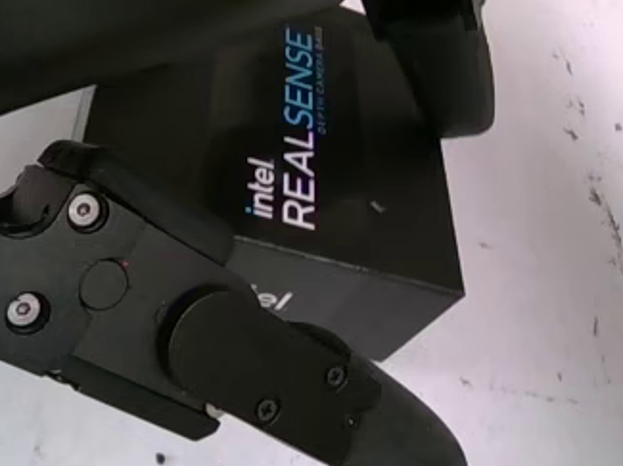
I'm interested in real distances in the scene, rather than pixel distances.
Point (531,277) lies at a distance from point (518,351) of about 27 millimeters.
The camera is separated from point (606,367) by 240 millimeters.
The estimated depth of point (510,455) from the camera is 213 millimeters.
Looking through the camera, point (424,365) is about 213 millimeters away.
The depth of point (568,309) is 243 millimeters.
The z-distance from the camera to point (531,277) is 242 millimeters.
